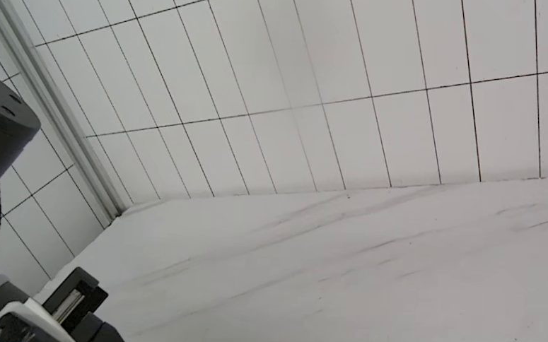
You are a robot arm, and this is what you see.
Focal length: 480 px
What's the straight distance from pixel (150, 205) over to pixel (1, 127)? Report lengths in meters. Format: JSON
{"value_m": 0.732}

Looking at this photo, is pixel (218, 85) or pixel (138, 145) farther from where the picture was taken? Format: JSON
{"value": "pixel (138, 145)"}

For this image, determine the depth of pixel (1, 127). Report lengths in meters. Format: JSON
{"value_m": 0.250}

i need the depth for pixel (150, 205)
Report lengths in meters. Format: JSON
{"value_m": 0.969}

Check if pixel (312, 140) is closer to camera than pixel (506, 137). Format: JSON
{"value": false}

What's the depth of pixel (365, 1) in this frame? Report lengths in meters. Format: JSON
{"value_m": 0.610}

